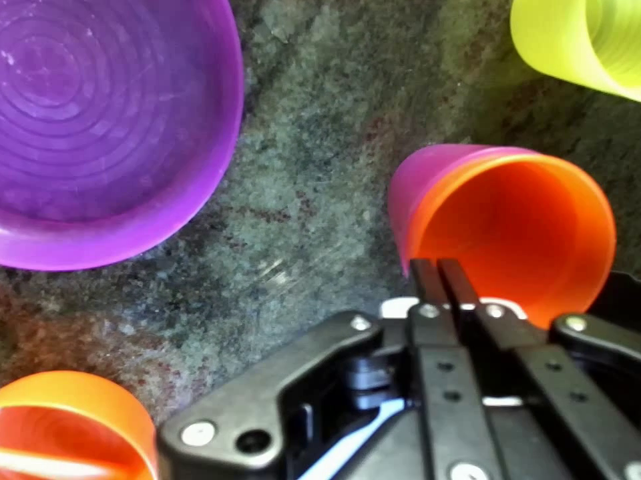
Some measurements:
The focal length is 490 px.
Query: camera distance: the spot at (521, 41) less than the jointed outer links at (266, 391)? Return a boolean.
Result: false
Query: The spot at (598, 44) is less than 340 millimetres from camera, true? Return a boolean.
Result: true
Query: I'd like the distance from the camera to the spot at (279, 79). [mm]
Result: 247 millimetres
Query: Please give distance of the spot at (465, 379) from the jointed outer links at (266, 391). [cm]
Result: 3.8 centimetres
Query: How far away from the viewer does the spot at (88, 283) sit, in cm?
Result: 27.5 centimetres
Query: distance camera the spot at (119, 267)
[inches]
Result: 10.8 inches
